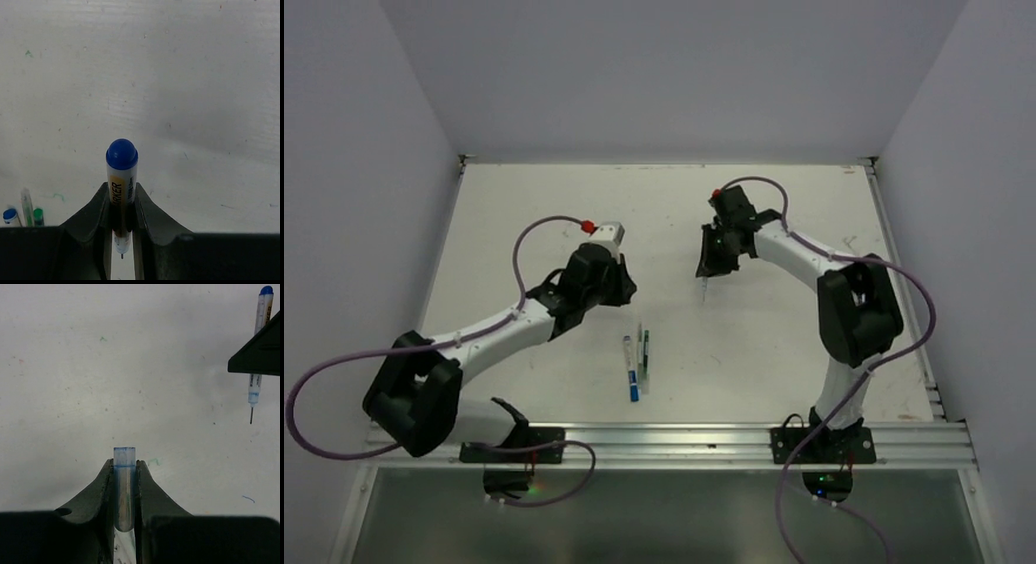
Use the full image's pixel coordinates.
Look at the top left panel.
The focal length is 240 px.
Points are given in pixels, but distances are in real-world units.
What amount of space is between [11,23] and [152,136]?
5.73 inches

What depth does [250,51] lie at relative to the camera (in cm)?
14.8

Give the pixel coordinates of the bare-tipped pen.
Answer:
(121,157)

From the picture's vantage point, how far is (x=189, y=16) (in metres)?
0.149

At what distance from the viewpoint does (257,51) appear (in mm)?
147

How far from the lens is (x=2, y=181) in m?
0.272

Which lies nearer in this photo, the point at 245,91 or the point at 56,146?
the point at 245,91

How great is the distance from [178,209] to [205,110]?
0.308 ft

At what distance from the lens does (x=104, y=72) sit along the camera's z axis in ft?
0.589

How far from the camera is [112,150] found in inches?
3.32

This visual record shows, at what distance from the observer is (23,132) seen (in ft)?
0.753

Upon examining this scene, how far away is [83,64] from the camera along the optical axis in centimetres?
18.2

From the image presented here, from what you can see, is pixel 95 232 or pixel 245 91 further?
pixel 245 91

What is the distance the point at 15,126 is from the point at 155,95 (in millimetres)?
147

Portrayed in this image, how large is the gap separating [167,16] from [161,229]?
0.133 meters

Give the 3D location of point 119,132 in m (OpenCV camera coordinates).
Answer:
(-0.017, -0.006, 0.198)

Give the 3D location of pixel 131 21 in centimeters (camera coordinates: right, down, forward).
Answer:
(-0.6, -7.9, 15.9)

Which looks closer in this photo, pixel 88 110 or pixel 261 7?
pixel 261 7
